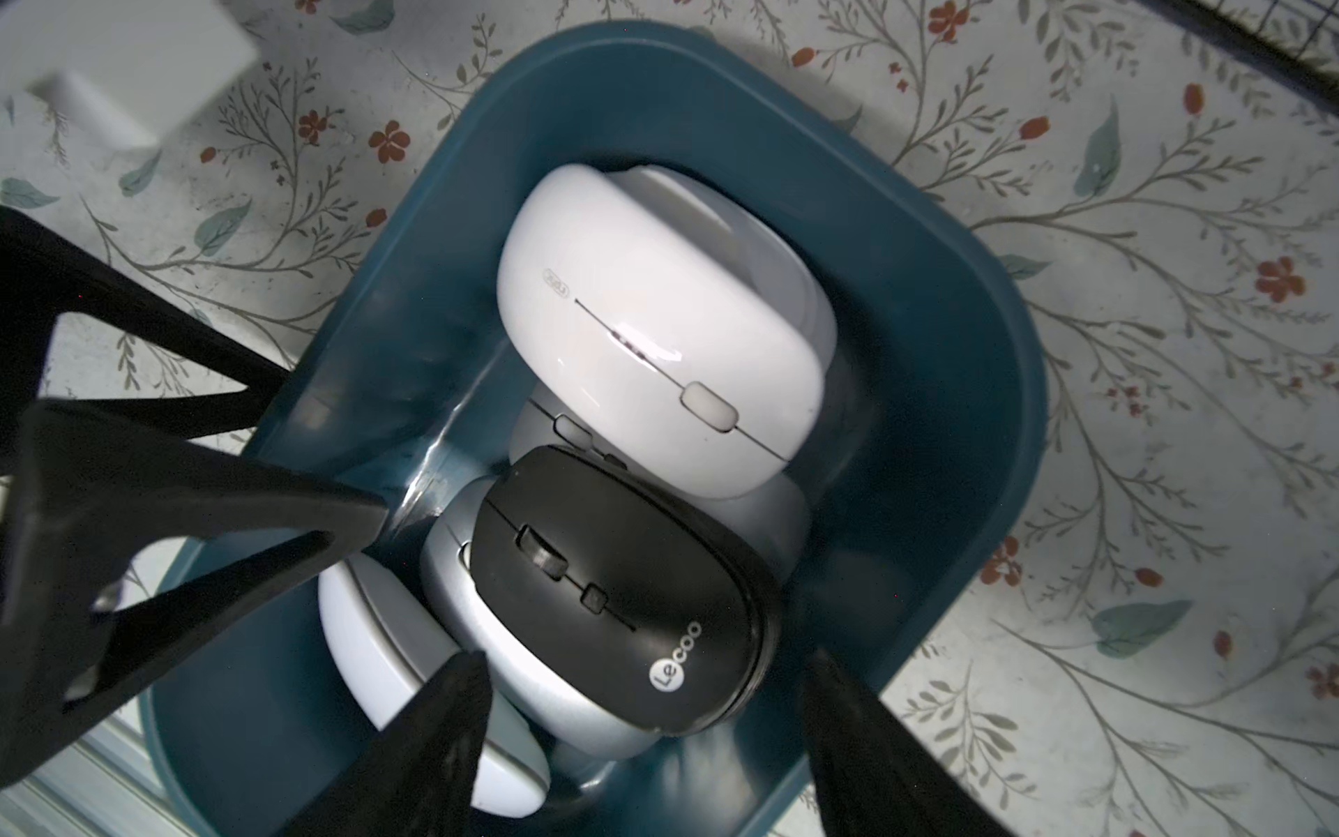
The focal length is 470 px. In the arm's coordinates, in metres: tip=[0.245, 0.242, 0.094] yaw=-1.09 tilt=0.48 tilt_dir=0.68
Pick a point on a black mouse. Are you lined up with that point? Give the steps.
Black mouse: at (630, 591)
Going straight down, the gripper lands at: (669, 607)
Error right in the picture ≈ -0.011 m
Error up in the picture ≈ 0.003 m
Picture right, in the arm's axes = (cos(yaw), sin(yaw)) = (cos(-1.09), sin(-1.09)) = (0.462, -0.887)
Picture up, in the arm's axes = (-sin(yaw), cos(yaw)) = (0.887, 0.462)
Move = error right · picture right + error up · picture up = -0.011 · (0.462, -0.887) + 0.003 · (0.887, 0.462) = (-0.002, 0.011) m
Goal = tip + move = (0.245, 0.242) + (-0.002, 0.011) = (0.243, 0.253) m
Length of the move = √((-0.002)² + 0.011²) = 0.011 m
Lined up (within 0.02 m)? 0.011 < 0.02, so yes
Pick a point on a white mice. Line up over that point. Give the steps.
White mice: at (644, 326)
Going straight down, the gripper lands at: (669, 607)
Error right in the picture ≈ -0.006 m
Error up in the picture ≈ 0.072 m
Picture right, in the arm's axes = (cos(yaw), sin(yaw)) = (cos(-1.09), sin(-1.09)) = (0.462, -0.887)
Picture up, in the arm's axes = (-sin(yaw), cos(yaw)) = (0.887, 0.462)
Move = error right · picture right + error up · picture up = -0.006 · (0.462, -0.887) + 0.072 · (0.887, 0.462) = (0.061, 0.039) m
Goal = tip + move = (0.245, 0.242) + (0.061, 0.039) = (0.306, 0.281) m
Length of the move = √(0.061² + 0.039²) = 0.072 m
Lined up before moving (within 0.02 m)? 0.072 ≥ 0.02, so no
